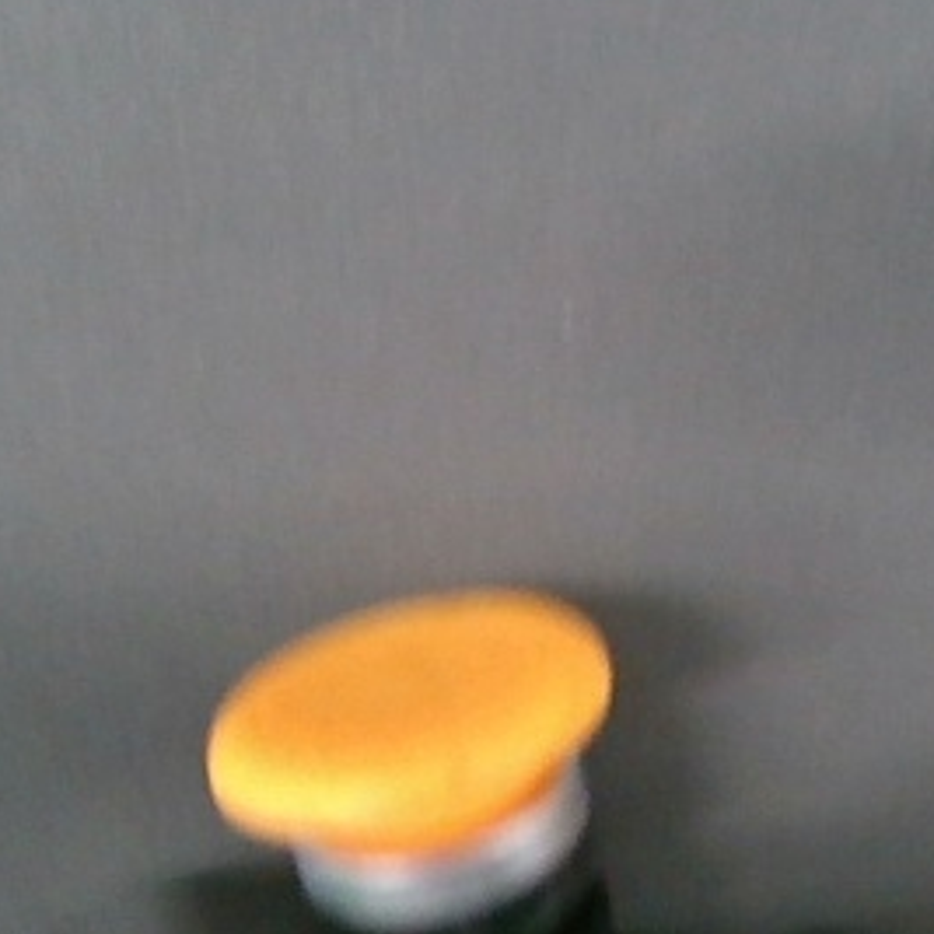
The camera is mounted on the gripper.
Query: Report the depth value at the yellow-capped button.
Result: 13.2 cm.
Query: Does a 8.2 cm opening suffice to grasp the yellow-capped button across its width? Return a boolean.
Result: True
